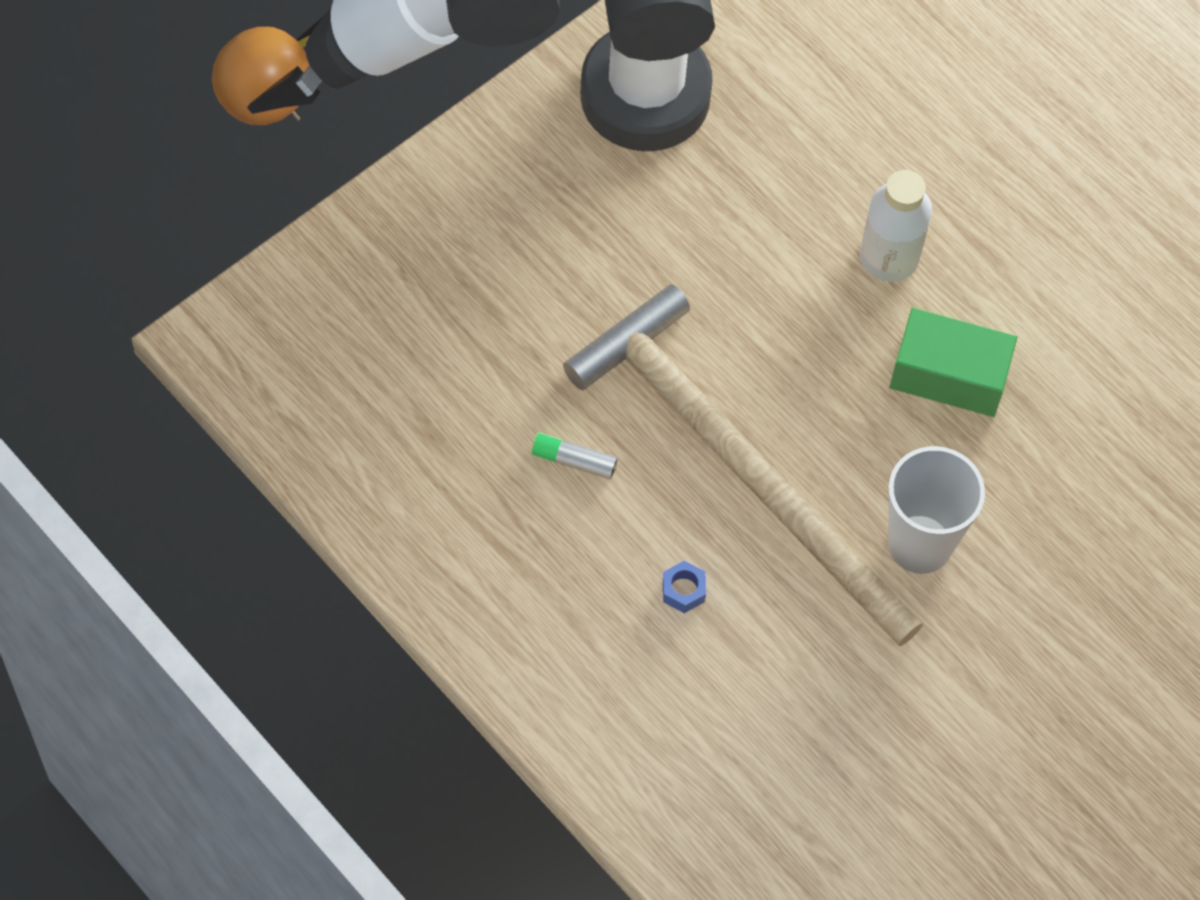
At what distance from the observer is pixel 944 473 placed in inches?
91.33

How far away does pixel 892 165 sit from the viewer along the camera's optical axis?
251.8cm

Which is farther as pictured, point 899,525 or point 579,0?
point 579,0

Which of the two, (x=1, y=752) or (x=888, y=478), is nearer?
(x=888, y=478)

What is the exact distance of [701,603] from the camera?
2.342 m

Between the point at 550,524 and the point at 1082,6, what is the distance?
2.161 feet

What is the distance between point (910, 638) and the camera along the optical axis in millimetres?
2332

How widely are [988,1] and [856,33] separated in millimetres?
118

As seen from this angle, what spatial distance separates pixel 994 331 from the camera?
2.401 m

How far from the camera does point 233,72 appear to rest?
7.888 ft

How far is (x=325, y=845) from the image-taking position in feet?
6.693

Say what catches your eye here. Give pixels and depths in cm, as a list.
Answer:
- cup (931, 507): 236.4 cm
- hammer (735, 451): 237.3 cm

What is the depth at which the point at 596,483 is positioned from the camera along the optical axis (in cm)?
238.5

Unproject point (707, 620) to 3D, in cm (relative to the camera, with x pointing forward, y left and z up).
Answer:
(233.8, -8.2, -13.0)

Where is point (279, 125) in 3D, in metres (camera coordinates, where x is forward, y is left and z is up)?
(3.350, 0.349, 0.354)

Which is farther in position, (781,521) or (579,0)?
(579,0)

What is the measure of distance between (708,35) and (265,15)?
3.723 feet

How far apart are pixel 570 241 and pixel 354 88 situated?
95.7 cm
